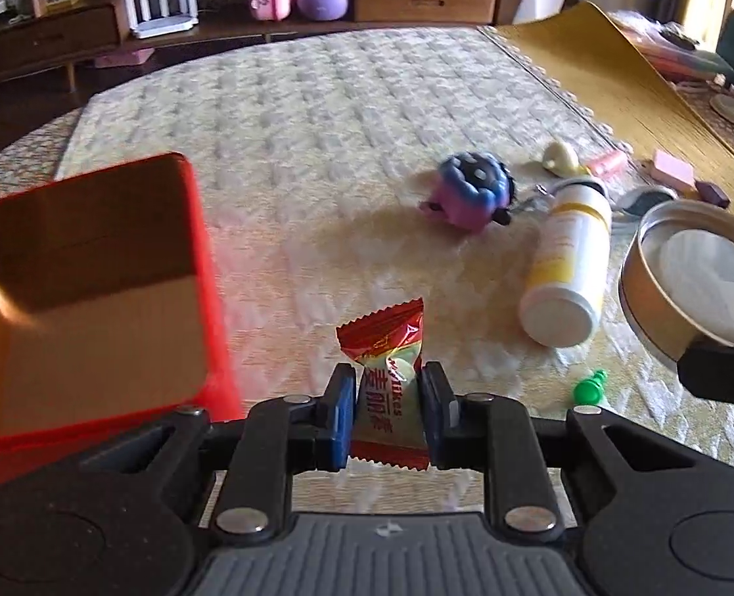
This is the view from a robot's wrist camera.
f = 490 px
**Distance of the surface at 213,115 from the lens, in inches? No need to be exact. Answer in JSON.**
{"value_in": 17}

**I want to know how far the surface at 355,85 is from the camera. (in inches) No need to be exact. Answer in JSON.**
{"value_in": 19}

**How much distance separates the camera from the surface at 407,375, in inches? No need to be exact. Answer in JSON.**
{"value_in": 5}

